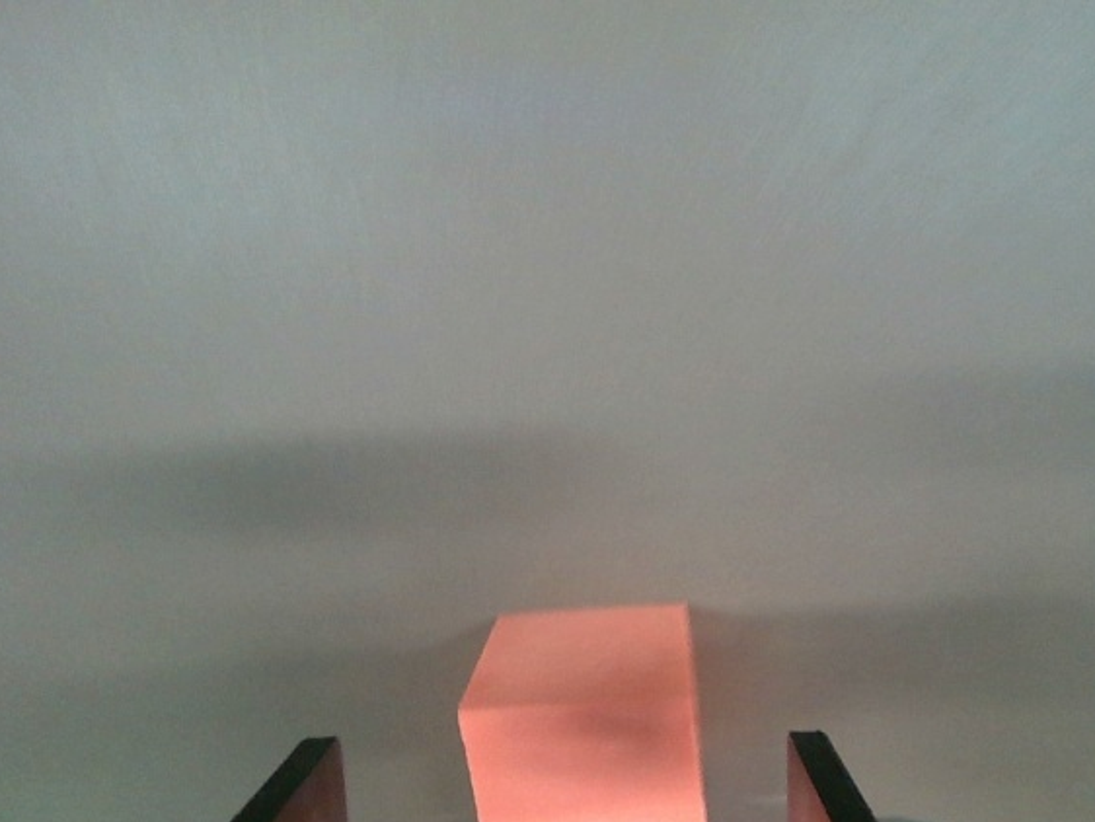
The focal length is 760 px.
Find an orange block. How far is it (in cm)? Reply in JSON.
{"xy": [585, 748], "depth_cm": 19.3}
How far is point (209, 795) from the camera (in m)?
0.28
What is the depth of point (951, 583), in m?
0.24
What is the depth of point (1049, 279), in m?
0.22
